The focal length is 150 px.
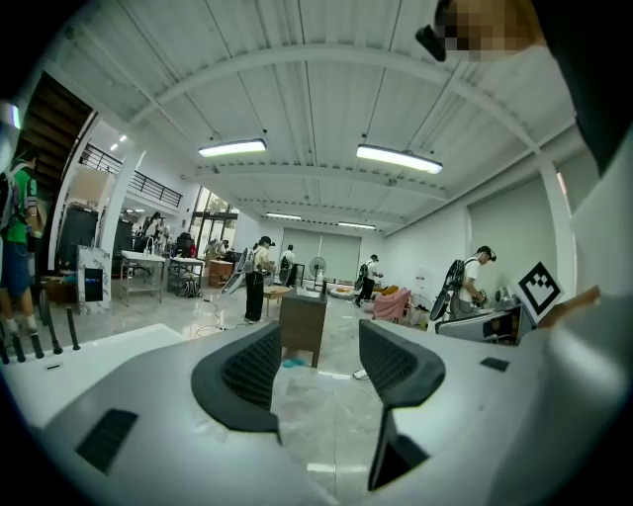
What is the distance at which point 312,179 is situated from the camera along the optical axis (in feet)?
9.75

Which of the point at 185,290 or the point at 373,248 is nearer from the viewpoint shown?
the point at 185,290

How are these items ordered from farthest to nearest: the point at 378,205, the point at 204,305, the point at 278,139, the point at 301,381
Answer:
the point at 378,205 > the point at 204,305 > the point at 278,139 > the point at 301,381

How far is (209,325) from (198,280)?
1850 mm

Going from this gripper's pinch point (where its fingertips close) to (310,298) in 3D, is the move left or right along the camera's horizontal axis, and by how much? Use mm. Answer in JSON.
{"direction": "left", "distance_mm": 123}

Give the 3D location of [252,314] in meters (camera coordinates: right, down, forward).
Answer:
(-1.161, 1.074, 2.299)

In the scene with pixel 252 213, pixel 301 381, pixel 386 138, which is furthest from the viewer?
pixel 252 213

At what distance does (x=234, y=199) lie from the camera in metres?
4.26

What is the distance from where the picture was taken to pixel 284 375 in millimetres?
1181

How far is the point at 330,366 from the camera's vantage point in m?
1.44

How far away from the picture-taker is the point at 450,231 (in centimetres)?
257.0

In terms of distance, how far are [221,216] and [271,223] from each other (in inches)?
77.21

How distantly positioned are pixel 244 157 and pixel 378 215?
3.73m

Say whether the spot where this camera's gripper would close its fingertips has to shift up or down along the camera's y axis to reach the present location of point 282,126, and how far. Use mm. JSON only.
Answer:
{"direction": "up", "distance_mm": 1768}

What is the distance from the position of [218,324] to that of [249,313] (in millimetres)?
559

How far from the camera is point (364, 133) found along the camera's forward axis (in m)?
1.62

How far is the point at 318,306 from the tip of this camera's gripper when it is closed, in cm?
140.6

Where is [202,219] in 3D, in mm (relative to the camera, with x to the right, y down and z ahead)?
(-4525, -1230, 4743)

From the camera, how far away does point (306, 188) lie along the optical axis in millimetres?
3385

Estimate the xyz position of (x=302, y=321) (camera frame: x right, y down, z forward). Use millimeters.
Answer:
(-189, 709, 1422)

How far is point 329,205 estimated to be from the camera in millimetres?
4188

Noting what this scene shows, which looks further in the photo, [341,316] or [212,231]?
[212,231]

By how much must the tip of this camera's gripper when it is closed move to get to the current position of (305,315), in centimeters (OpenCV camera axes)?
(-16.6, 59.0, 131.5)

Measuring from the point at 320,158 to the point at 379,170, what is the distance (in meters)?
1.03

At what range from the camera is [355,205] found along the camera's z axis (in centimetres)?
392.7

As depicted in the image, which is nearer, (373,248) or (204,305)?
(204,305)

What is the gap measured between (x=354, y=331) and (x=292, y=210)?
3.71 meters
